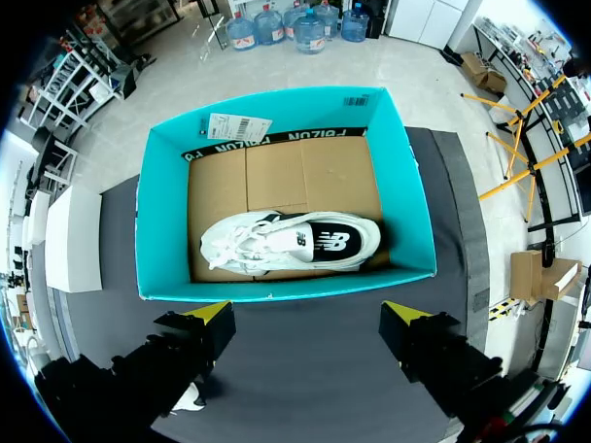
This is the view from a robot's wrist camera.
What depth does the camera see point column 279, row 156 at? (Unit: inches) Digits only. -> 15.7
Depth estimate for point column 393, row 330, please. (Unit: inches) Digits only. -> 3.2
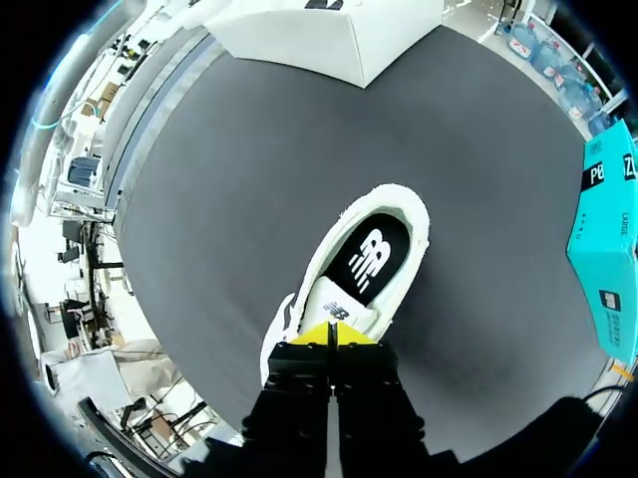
What depth does the camera see point column 490, row 309 at? (Unit: inches) Digits only. -> 8.1
Depth estimate for point column 417, row 86, please. (Unit: inches) Digits only. -> 8.9
